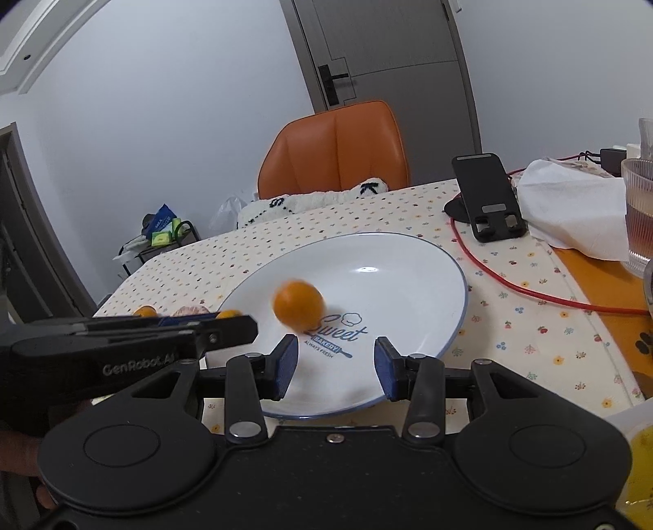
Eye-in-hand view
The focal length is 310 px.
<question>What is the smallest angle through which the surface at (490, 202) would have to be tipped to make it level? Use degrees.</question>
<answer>38°</answer>
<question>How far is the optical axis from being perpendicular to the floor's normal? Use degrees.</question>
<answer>28°</answer>
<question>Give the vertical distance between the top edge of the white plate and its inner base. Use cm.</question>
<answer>3.3 centimeters</answer>
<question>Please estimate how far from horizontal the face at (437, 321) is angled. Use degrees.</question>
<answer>44°</answer>
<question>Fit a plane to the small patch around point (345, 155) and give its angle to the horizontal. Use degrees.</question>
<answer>75°</answer>
